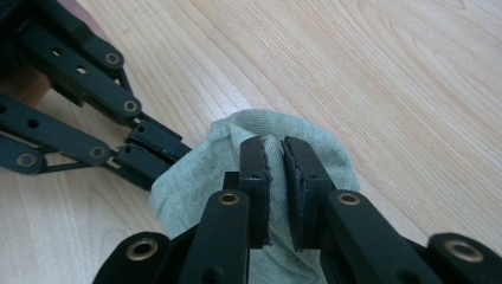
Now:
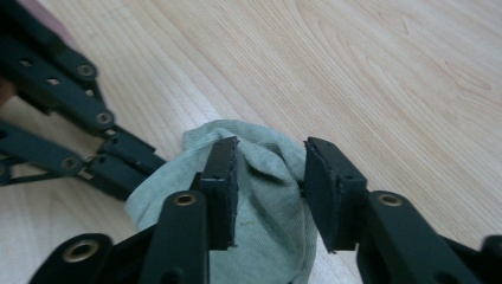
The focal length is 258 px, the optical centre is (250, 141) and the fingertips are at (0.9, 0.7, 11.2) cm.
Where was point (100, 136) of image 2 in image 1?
[127, 125]
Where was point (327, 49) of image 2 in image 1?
[367, 32]
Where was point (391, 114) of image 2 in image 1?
[444, 101]
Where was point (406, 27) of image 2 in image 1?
[463, 2]
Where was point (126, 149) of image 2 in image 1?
[152, 138]
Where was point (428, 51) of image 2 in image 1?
[490, 27]
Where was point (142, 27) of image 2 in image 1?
[173, 19]
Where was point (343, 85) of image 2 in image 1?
[387, 71]
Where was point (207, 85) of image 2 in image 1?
[238, 76]
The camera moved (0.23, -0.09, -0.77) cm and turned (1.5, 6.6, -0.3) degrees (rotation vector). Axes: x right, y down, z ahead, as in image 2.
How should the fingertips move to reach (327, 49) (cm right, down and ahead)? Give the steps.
Same point in image 1: (367, 32)
Lens distortion: small
Without the rotation = (367, 32) rotated by (-1.5, -6.6, 0.3) degrees = (332, 45)
Shift in x = 332 - 327 = 5 px, too small to triangulate
Depth ~ 20.6 cm
Right of the camera = (x - centre x) * depth / focal length = (327 - 250) * 20.6 / 258 = 6.1 cm
Down from the camera = (y - centre y) * depth / focal length = (49 - 141) * 20.6 / 258 = -7.3 cm
From the fingertips = (right, down, depth) - fingertips = (6.1, -7.3, 20.6) - (0.9, 0.7, 11.2) = (5.2, -8.0, 9.4) cm
Would the fingertips close on that exact spot? no
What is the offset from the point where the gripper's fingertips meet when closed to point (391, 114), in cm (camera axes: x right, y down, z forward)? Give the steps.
Same point in image 1: (444, 101)
Lens distortion: small
Without the rotation = (444, 101) rotated by (-1.5, -6.6, 0.3) degrees = (401, 111)
Shift in x = 401 - 391 = 10 px
Pixels from centre = 401 - 250 = 151 px
Depth = (focal length * move right - pixels from centre * move ahead) / shift = (258 * 0.23 - 151 * (-0.77)) / 10 = (59.34 - (-116.27)) / 10 = 175.61 / 10 = 17.6 cm
Right of the camera = (x - centre x) * depth / focal length = (391 - 250) * 17.6 / 258 = 9.6 cm
Down from the camera = (y - centre y) * depth / focal length = (114 - 141) * 17.6 / 258 = -1.8 cm
From the fingertips = (right, down, depth) - fingertips = (9.6, -1.8, 17.6) - (0.9, 0.7, 11.2) = (8.7, -2.5, 6.4) cm
Would the fingertips close on that exact spot? no
